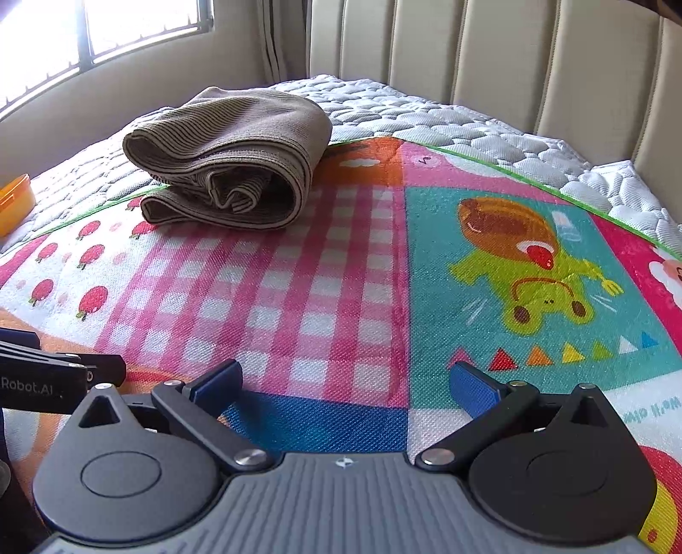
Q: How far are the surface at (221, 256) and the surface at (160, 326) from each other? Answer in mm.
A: 64
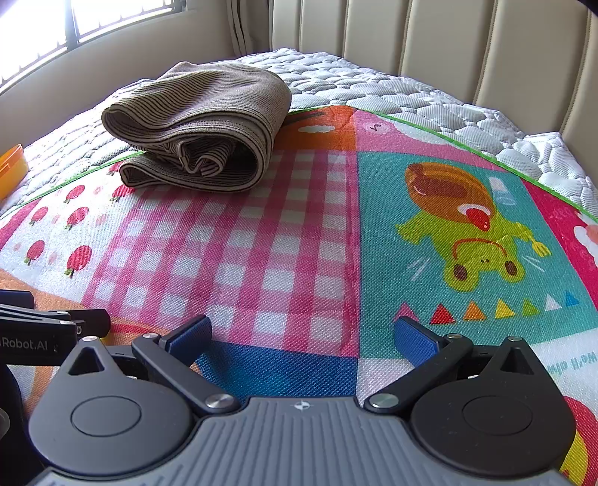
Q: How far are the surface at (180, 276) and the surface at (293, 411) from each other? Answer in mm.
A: 137
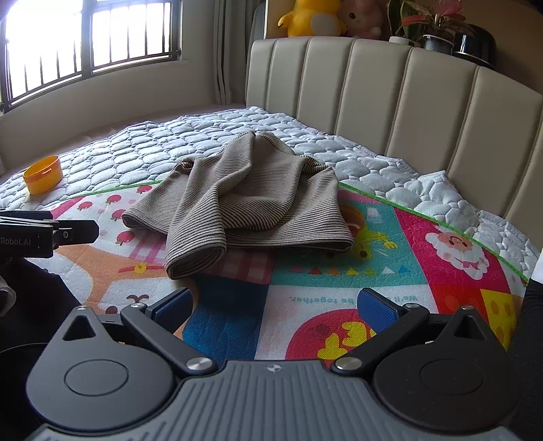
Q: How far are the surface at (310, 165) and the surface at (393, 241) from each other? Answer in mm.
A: 212
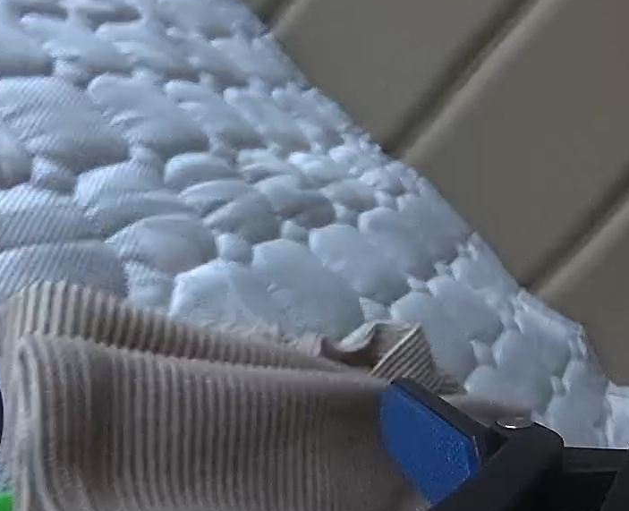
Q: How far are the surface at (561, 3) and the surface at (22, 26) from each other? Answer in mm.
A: 470
